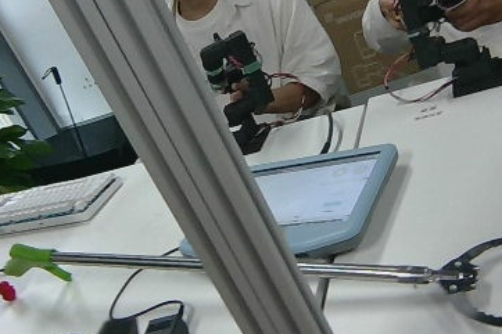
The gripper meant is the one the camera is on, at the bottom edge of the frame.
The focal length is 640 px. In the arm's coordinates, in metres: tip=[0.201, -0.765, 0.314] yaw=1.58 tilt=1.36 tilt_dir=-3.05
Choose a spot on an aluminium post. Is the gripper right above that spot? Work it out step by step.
Aluminium post: at (187, 112)
Going straight down, the gripper lands: below the picture
Gap right in the picture ≈ -0.087 m
Gap up in the picture ≈ 0.266 m
Picture right, in the arm's axes = (cos(yaw), sin(yaw)) = (cos(1.58), sin(1.58)) = (-0.009, 1.000)
Picture up, in the arm's axes = (-sin(yaw), cos(yaw)) = (-1.000, -0.009)
Move = gap right × picture right + gap up × picture up = -0.087 × (-0.009, 1.000) + 0.266 × (-1.000, -0.009) = (-0.265, -0.089) m
New position = tip + move = (0.201, -0.765) + (-0.265, -0.089) = (-0.064, -0.854) m
Length of the move = √((-0.265)² + (-0.089)²) = 0.280 m
Lined up (within 0.02 m)? 0.280 ≥ 0.02, so no
